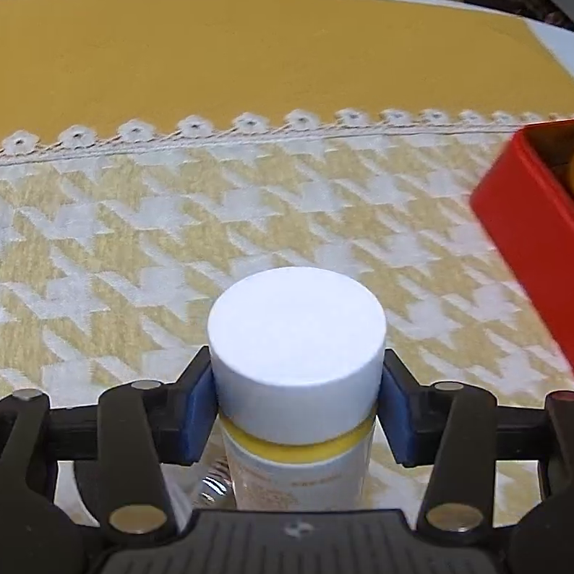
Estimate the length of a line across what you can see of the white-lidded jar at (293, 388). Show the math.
Physical size ≈ 3.8 cm
Endpoints: (216, 388), (378, 388)
Size in the image = 378 - 216 = 162 px
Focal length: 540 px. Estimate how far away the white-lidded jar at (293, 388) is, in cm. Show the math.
Depth = focal length · physical size / size in the image = 540 · 3.8 / 162 = 12.7 cm
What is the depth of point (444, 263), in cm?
30.3
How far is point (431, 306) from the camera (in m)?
0.282
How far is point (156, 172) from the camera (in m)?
0.290
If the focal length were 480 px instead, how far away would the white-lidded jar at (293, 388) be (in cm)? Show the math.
Depth = focal length · physical size / size in the image = 480 · 3.8 / 162 = 11.3 cm
